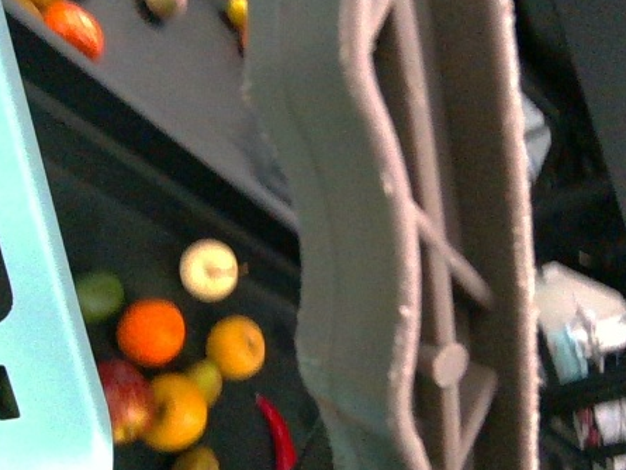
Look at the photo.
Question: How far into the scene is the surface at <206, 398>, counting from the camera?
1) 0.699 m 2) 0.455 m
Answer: 1)

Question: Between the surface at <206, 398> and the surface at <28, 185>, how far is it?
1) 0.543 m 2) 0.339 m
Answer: 1)

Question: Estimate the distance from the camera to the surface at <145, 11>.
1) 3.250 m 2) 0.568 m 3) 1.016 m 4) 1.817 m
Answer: 3)

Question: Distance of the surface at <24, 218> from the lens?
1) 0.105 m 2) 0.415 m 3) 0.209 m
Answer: 3)

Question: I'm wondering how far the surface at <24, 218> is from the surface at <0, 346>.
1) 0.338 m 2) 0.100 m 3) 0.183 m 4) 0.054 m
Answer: 4)

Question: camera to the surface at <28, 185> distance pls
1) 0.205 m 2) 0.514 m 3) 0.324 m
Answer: 1)

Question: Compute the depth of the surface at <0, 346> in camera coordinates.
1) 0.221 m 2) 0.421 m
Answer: 1)

